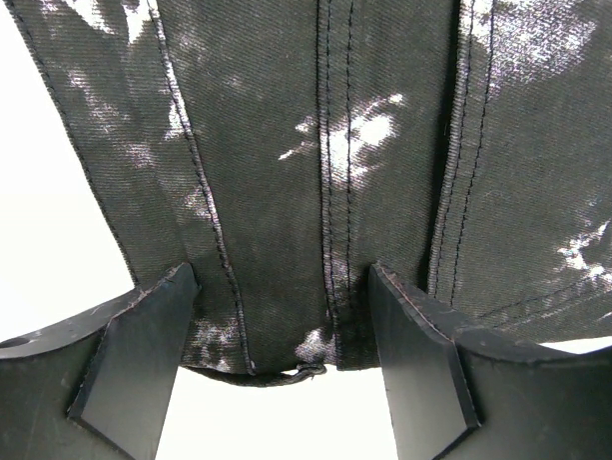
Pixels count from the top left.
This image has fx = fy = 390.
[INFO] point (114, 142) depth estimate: 11.9 cm
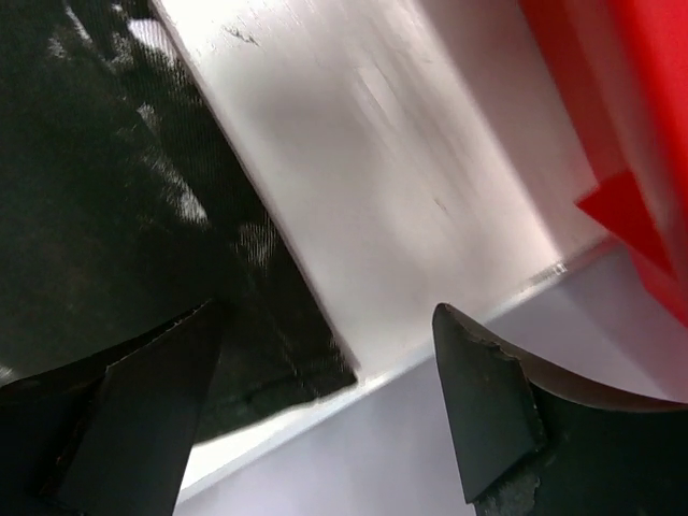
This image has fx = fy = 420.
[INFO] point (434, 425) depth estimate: 19.0 cm
